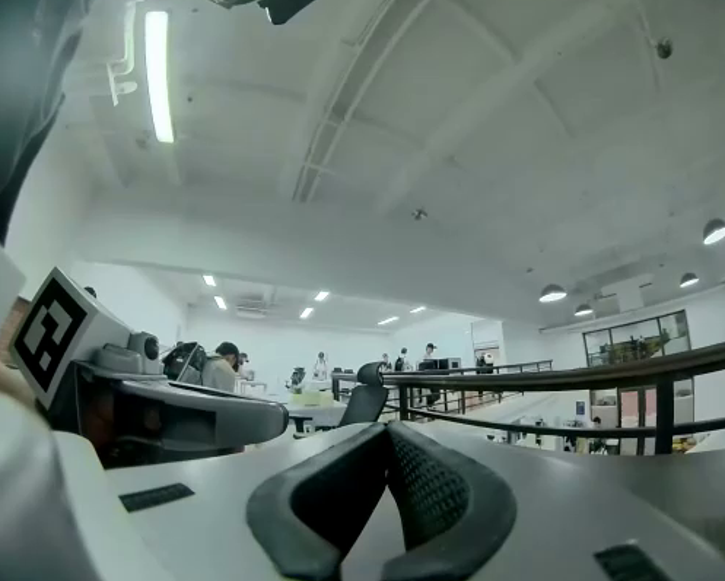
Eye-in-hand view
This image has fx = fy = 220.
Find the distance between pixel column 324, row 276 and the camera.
3.181 meters
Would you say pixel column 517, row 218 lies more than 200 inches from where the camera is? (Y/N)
N
